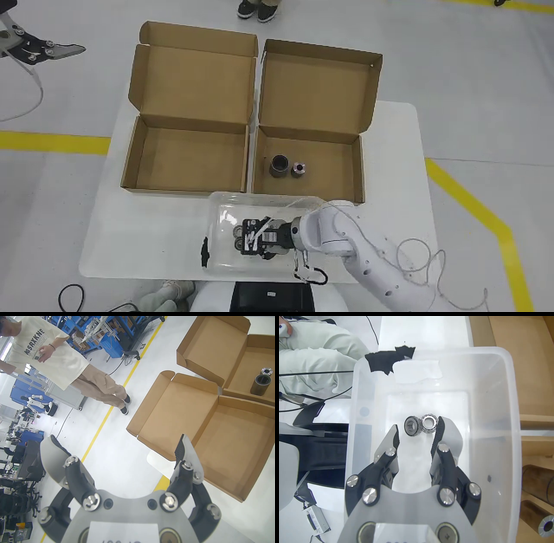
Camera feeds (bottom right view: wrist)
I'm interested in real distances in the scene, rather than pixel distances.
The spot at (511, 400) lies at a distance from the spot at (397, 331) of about 29 cm.
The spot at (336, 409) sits 50 cm from the camera.
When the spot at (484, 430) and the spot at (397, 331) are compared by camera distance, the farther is the spot at (397, 331).
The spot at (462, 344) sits 22 cm from the camera.
